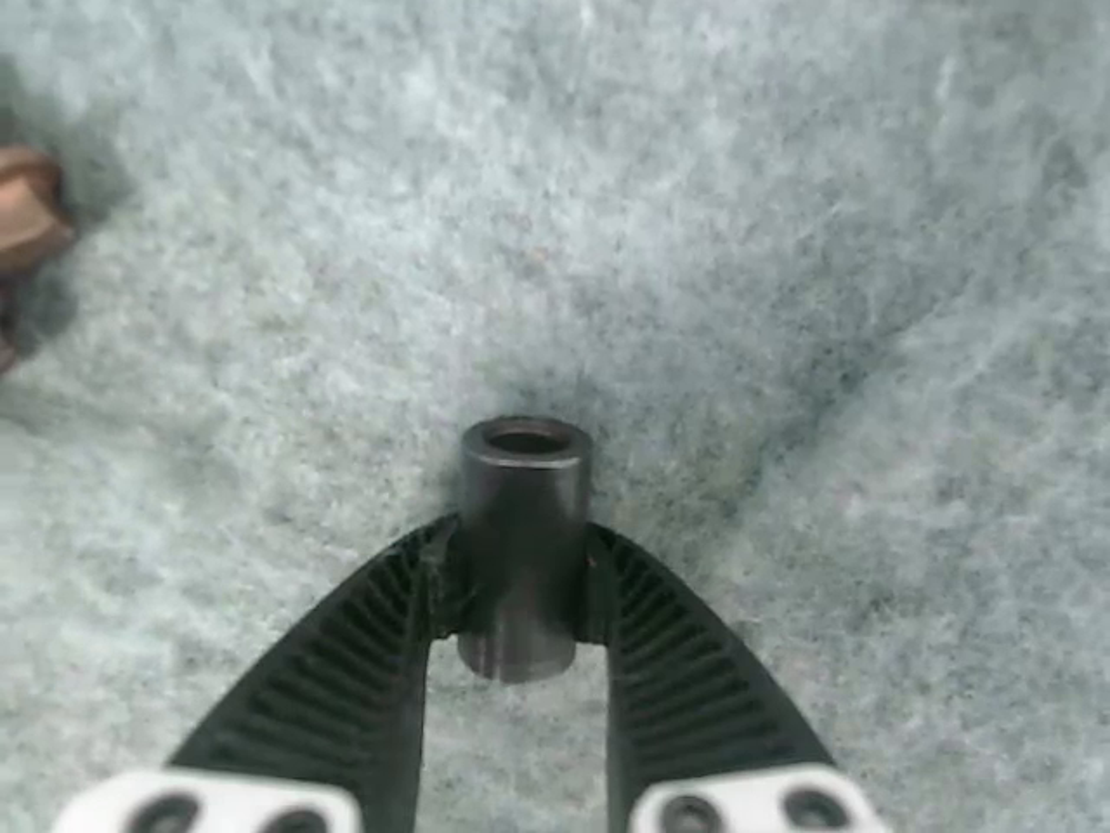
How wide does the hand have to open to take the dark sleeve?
16 millimeters
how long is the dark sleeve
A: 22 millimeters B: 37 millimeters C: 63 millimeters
B: 37 millimeters
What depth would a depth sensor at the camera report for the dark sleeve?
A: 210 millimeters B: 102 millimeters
B: 102 millimeters
